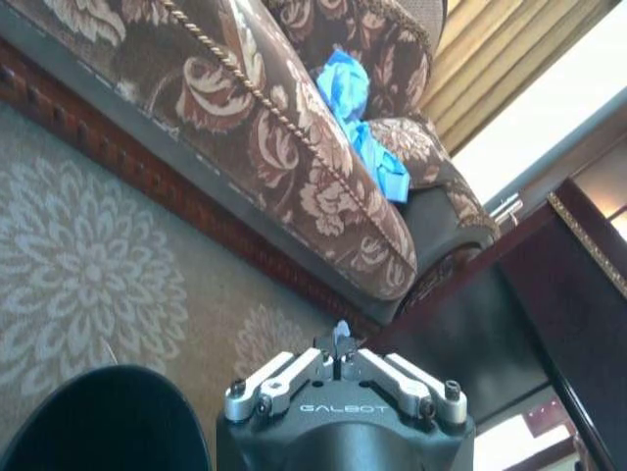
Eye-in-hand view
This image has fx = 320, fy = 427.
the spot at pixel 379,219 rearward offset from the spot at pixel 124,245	9 inches
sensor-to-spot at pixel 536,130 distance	94 inches
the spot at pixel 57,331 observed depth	23 inches
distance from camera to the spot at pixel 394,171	46 inches
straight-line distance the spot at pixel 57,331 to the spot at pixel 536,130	114 inches
